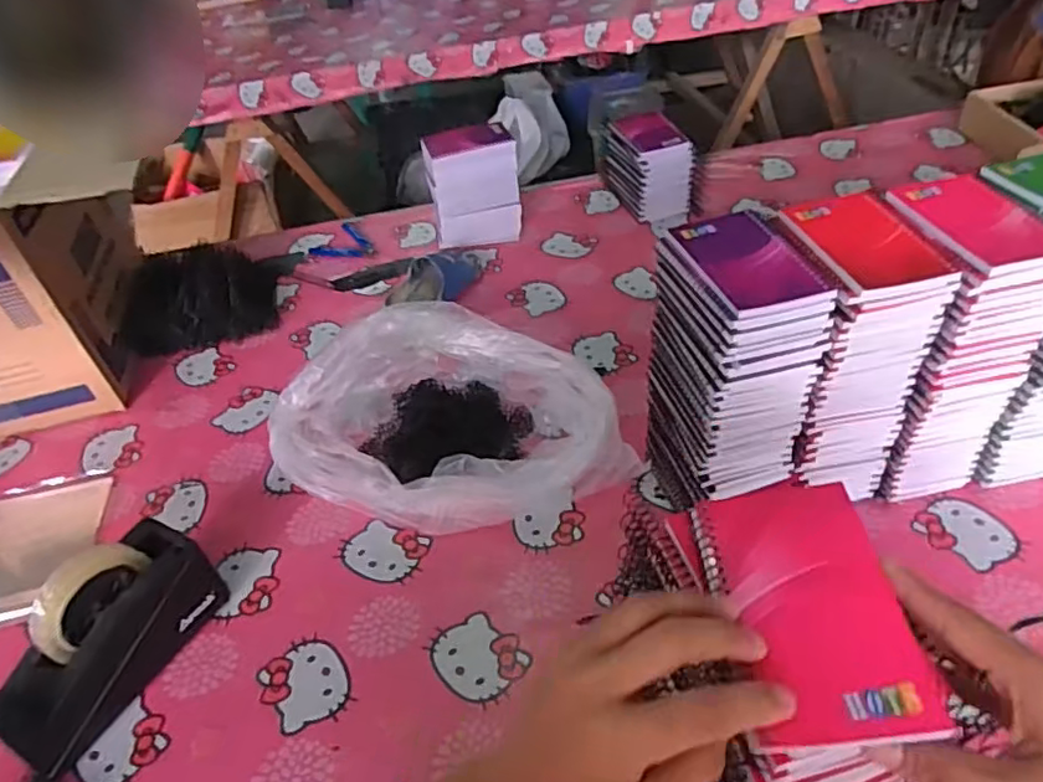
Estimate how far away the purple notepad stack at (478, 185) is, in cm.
118.4
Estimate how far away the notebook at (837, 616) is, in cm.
35.0
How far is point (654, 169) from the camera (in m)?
1.123
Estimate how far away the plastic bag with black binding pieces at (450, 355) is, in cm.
79.1
